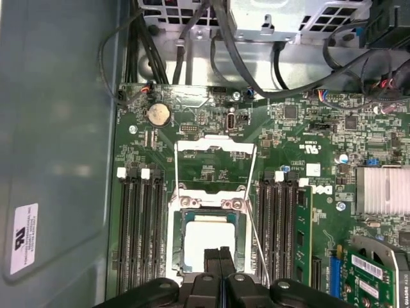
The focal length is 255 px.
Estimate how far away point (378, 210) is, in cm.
22.6
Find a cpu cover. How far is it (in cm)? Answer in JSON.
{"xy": [215, 141], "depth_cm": 23.1}
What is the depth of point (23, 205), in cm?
11.8
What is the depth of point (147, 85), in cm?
21.9
